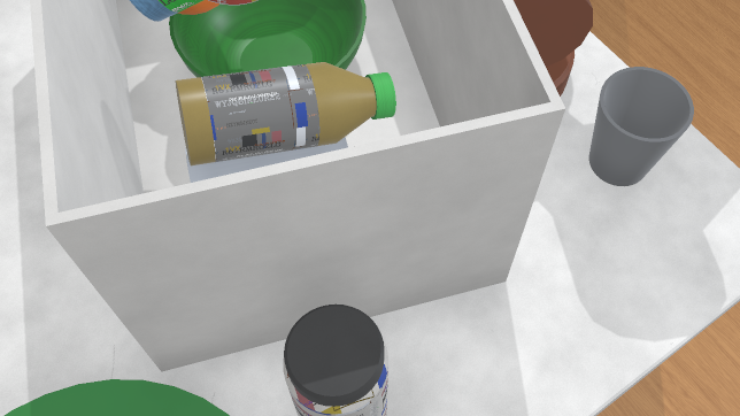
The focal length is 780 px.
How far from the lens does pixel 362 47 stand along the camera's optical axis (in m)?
0.70

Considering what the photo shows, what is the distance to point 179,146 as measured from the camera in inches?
25.53

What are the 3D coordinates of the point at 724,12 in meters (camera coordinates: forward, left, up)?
(1.837, -0.859, 0.474)

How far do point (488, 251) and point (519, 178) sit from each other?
9.2cm

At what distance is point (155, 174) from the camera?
0.64 m

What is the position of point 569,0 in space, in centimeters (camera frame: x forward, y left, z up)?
(55.3, -14.4, 15.0)

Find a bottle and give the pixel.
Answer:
(277, 109)

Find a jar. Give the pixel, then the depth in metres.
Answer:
[338,377], 0.426 metres

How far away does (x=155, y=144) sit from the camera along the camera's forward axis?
25.59 inches

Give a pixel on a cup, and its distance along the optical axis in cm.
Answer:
(640, 114), 62.1 cm

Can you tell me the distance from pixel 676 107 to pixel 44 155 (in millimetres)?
446

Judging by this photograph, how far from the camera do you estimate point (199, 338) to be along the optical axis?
1.723 feet

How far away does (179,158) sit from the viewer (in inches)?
25.31

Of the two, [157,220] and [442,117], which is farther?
[442,117]

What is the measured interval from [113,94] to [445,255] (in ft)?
0.92

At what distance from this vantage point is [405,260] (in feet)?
1.66

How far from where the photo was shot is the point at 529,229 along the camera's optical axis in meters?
0.61

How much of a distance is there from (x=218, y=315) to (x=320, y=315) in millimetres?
90
